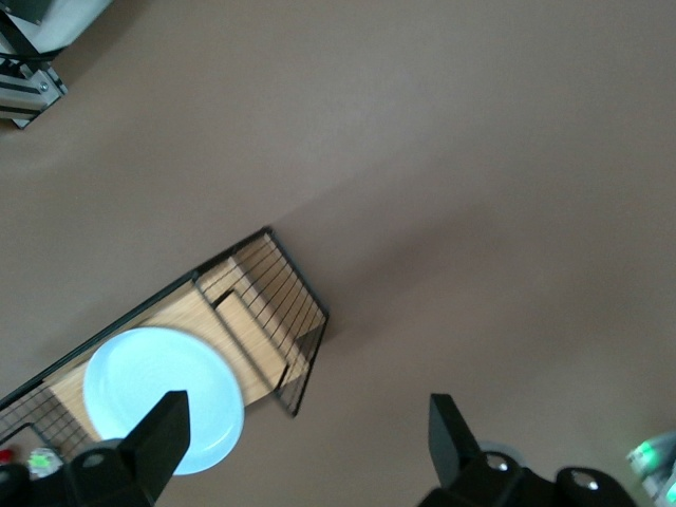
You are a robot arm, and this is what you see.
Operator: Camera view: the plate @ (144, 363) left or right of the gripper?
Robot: For the plate @ (144, 363), it's left.
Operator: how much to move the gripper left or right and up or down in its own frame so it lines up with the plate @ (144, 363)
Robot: It's 19.6cm left and 8.7cm down.
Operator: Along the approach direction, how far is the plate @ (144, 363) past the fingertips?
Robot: Looks like 26.3cm.
